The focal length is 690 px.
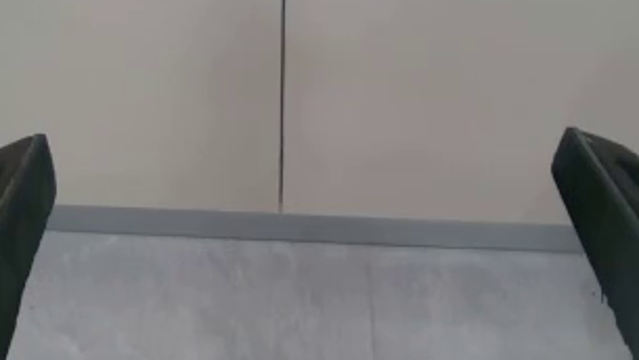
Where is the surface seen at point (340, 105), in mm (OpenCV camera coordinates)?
(21, -83, 764)

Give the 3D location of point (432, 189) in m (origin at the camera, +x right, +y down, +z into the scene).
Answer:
(0.138, 0.011, 0.863)

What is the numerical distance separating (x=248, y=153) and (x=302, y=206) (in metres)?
0.115

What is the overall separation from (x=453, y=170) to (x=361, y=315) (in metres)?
0.225

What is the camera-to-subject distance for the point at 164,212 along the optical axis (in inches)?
36.49

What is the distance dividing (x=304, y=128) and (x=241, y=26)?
0.153 metres

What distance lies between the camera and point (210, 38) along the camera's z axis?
696mm

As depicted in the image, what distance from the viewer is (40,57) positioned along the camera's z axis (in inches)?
27.70

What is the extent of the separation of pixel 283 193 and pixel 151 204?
0.564ft

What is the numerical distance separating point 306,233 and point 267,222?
2.35 inches

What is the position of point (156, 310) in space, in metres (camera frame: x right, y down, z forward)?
(-0.217, 0.173, 0.882)

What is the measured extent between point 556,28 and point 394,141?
21.0 centimetres

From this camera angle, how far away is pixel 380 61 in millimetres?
724

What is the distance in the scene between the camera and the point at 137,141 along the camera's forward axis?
792mm

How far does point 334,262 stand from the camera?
0.956 metres

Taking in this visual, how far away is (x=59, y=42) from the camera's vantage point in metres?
0.692

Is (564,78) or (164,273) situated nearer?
(564,78)

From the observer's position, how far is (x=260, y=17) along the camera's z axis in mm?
681

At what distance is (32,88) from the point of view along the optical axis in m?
0.732

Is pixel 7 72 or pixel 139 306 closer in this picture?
pixel 7 72

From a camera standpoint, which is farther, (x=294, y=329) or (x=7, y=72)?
(x=294, y=329)
